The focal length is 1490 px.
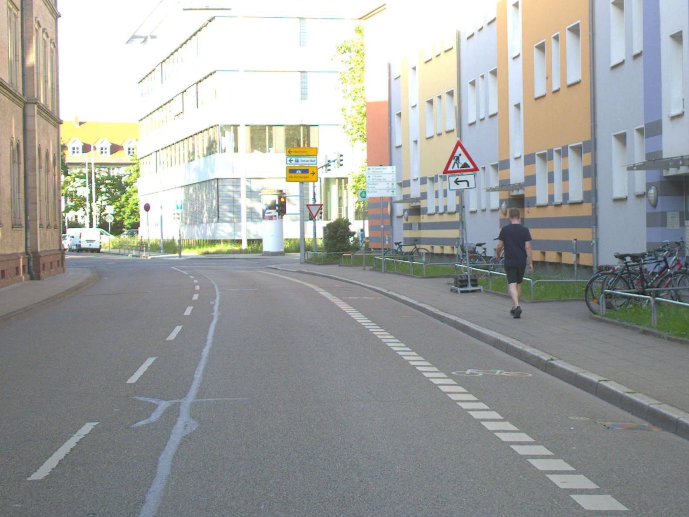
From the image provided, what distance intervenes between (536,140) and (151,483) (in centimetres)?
3174

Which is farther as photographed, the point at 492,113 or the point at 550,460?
the point at 492,113

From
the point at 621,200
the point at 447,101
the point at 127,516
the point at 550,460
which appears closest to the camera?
the point at 127,516

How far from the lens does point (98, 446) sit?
11065 millimetres

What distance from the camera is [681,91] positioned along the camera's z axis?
88.5 feet

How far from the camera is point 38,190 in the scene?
162 feet

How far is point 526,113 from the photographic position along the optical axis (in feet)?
136

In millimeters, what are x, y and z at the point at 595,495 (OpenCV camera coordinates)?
(1518, 1422, 9002)

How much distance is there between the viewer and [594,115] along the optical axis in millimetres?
34071

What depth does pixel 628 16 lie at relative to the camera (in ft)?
102

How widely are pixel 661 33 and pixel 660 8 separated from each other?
1.55ft

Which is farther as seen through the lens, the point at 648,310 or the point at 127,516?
the point at 648,310

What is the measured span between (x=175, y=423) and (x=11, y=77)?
31.9m

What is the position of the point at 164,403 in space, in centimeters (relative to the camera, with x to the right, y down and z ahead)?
(-165, 132, 1363)

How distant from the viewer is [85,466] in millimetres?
10092

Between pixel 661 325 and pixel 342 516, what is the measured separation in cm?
1248

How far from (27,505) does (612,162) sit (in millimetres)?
25342

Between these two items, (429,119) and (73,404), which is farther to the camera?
(429,119)

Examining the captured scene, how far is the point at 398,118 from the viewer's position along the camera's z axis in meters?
72.4

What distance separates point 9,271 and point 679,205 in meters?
21.0

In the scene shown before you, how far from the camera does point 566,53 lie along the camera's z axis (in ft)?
120

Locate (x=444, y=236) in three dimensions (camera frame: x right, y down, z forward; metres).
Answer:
(3.63, -0.78, 53.88)

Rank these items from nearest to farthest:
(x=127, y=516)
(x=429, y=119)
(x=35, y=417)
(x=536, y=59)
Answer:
(x=127, y=516) → (x=35, y=417) → (x=536, y=59) → (x=429, y=119)
